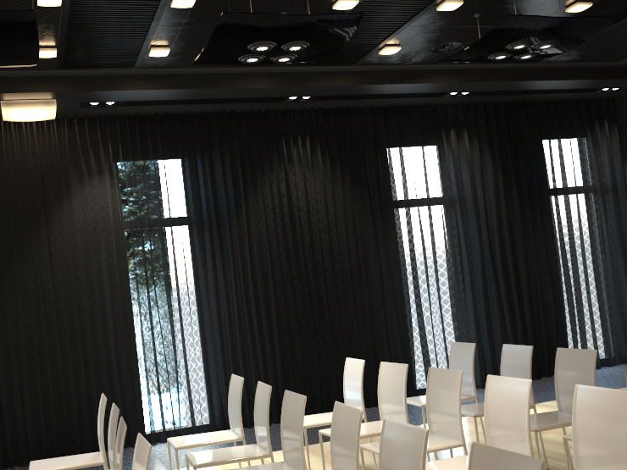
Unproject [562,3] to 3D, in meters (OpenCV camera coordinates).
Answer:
(2.17, -2.02, 6.77)

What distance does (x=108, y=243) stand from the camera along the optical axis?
7660 mm

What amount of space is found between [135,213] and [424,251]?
3.37 meters

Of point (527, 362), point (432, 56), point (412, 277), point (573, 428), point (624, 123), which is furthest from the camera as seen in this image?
point (624, 123)

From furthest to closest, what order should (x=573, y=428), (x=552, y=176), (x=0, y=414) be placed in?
(x=552, y=176) → (x=0, y=414) → (x=573, y=428)

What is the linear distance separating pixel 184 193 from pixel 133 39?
207 cm

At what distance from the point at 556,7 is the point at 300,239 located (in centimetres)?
344

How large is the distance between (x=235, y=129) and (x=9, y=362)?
11.1ft

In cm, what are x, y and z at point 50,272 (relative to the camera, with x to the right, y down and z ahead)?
(-262, 37, 736)

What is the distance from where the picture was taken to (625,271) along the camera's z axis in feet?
32.5

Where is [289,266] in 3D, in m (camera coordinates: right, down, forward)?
(-0.27, 0.35, 8.27)

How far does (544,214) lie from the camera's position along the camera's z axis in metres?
9.60

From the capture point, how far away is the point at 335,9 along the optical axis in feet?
20.3

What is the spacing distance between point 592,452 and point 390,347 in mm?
5260

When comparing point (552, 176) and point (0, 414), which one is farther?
point (552, 176)

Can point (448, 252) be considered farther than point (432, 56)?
Yes

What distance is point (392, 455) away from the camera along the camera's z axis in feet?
10.1

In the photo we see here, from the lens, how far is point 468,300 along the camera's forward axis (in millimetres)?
9130

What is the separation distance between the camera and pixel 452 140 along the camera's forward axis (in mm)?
9219

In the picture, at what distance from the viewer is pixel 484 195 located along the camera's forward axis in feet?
30.4

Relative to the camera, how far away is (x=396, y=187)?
8.94m

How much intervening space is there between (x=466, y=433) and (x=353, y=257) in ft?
8.48

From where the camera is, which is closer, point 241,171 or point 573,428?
point 573,428
